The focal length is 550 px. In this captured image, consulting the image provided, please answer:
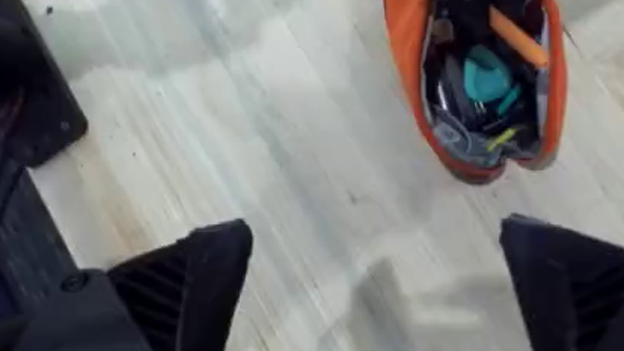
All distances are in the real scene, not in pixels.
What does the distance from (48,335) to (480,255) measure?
33.9 cm

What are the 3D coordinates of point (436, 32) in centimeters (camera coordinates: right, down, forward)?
(8.7, -10.1, 38.3)

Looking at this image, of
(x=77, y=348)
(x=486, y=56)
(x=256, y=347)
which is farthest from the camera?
(x=256, y=347)

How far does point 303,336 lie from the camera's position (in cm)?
44.4

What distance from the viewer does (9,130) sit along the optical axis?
1.713ft

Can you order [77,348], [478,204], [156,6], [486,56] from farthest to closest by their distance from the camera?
[156,6] → [478,204] → [486,56] → [77,348]

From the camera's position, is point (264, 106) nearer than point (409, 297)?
No

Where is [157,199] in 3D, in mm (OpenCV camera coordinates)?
(-131, 21, 491)

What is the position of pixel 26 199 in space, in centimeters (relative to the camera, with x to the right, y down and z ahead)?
(-77.4, 6.8, 160.1)

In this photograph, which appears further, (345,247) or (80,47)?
(80,47)

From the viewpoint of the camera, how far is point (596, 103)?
0.400m

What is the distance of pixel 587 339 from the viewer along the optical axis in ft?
0.360

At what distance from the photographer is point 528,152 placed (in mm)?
377

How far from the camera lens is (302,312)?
446mm

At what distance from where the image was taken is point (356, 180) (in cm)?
44.5

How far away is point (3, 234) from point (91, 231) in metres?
1.291

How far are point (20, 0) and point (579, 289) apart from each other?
566mm

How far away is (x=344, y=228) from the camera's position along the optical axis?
0.444 metres

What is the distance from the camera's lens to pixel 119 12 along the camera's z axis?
51.9 cm

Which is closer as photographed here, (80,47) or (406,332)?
(406,332)

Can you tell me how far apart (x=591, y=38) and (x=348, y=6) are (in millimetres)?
194

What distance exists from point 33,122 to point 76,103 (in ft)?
0.130

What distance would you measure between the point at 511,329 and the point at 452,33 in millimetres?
224
